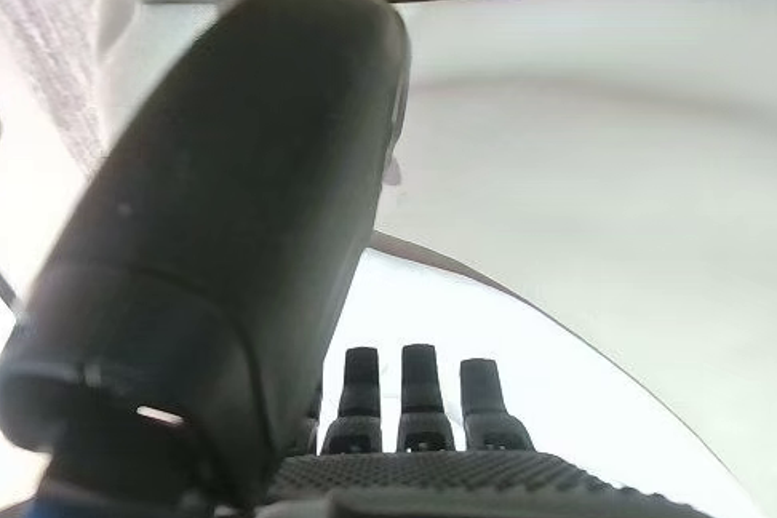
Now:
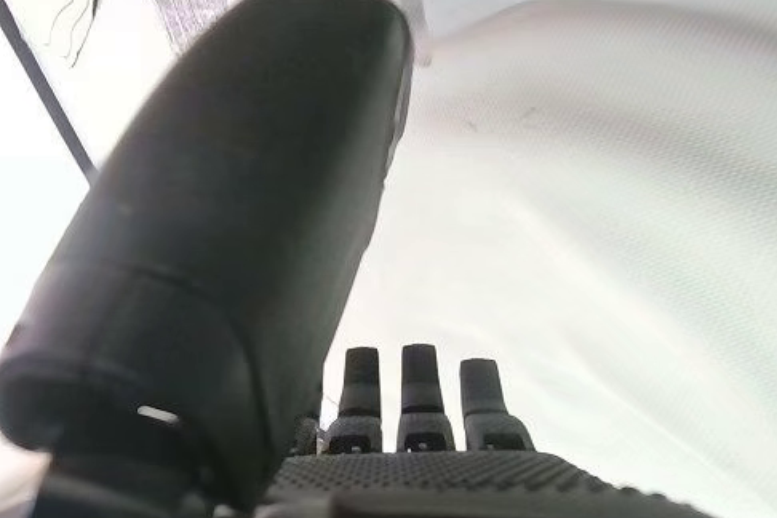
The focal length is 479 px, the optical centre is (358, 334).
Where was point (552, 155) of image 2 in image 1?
[428, 216]
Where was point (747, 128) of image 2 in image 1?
[608, 161]
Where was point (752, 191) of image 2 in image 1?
[628, 221]
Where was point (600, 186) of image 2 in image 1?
[480, 239]
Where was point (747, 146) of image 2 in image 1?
[612, 178]
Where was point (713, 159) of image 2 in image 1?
[583, 195]
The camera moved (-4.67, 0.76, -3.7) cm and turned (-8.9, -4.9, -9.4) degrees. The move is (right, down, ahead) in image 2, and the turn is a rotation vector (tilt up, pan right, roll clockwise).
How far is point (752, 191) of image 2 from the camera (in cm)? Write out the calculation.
In image 1: (628, 221)
Lens distortion: small
Without the rotation = (628, 221) rotated by (8.9, 4.9, 9.4) degrees = (722, 185)
Disparity in x = 722 − 752 = -30 px
Pixels from centre = 722 − 358 = 364 px
Depth = (focal length × move right − pixels from centre × move ahead) ÷ disparity = (479 × (-4.67) − 364 × (-3.7)) ÷ (-30) = (-2236.93 − (-1346.8)) ÷ (-30) = -890.13 ÷ (-30) = 29.7 cm
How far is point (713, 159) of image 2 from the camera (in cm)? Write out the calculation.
In image 1: (583, 195)
Lens distortion: small
Without the rotation = (583, 195) rotated by (8.9, 4.9, 9.4) degrees = (678, 148)
Disparity in x = 678 − 713 = -35 px
Pixels from centre = 678 − 358 = 320 px
Depth = (focal length × move right − pixels from centre × move ahead) ÷ disparity = (479 × (-4.67) − 320 × (-3.7)) ÷ (-35) = (-2236.93 − (-1184)) ÷ (-35) = -1052.93 ÷ (-35) = 30.1 cm
